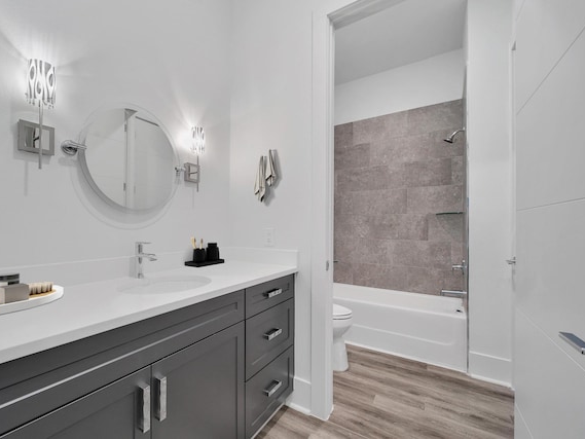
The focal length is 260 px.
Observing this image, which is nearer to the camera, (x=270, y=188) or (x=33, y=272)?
(x=33, y=272)

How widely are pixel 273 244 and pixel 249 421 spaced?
0.96m

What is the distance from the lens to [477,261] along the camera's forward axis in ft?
6.52

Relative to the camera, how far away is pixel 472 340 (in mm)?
1994

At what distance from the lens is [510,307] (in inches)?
73.8

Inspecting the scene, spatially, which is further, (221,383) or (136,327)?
(221,383)

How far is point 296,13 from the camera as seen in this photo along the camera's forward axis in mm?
1685

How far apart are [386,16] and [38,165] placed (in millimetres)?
2663

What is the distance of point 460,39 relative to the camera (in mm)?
2543

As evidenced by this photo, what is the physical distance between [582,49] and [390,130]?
2.62 m

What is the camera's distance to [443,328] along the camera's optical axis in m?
2.16

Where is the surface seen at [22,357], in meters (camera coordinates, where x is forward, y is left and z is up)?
(0.56, 0.60, -0.31)

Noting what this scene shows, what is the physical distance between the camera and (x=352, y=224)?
129 inches

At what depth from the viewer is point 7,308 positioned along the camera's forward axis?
0.74 m

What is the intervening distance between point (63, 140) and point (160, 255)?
2.39ft

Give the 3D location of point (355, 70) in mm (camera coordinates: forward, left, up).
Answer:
(3036, -729, 1737)

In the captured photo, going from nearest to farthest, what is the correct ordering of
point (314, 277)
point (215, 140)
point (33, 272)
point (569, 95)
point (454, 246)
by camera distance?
point (569, 95) → point (33, 272) → point (314, 277) → point (215, 140) → point (454, 246)

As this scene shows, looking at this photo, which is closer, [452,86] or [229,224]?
[229,224]

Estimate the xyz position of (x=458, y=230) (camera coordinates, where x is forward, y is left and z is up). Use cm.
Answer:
(267, -168, -11)

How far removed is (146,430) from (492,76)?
2.86 meters

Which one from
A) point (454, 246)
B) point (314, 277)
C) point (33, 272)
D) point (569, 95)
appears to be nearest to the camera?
point (569, 95)

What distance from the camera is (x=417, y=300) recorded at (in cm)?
278

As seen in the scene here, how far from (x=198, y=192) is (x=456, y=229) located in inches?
98.4
